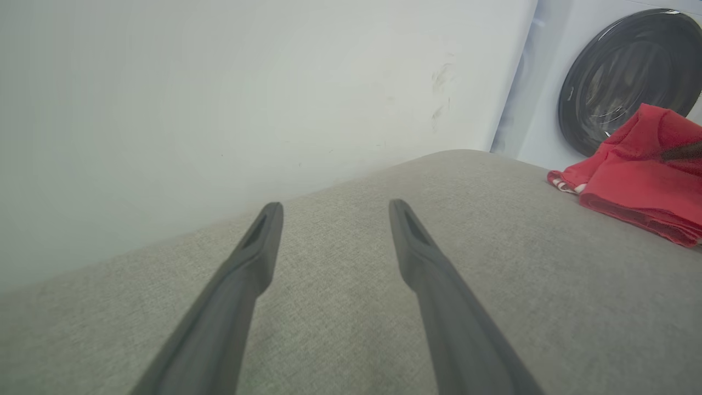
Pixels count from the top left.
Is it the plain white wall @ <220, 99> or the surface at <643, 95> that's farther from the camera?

The surface at <643, 95>, it's more distant.

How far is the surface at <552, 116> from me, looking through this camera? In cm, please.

93.7 centimetres from the camera.

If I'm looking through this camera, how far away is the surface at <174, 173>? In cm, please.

I'd estimate 34.2 centimetres.

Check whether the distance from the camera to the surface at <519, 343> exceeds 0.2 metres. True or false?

False

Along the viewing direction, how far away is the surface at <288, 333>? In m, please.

0.147 metres or so.

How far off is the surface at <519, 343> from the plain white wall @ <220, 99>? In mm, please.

Straight line: 389 millimetres.

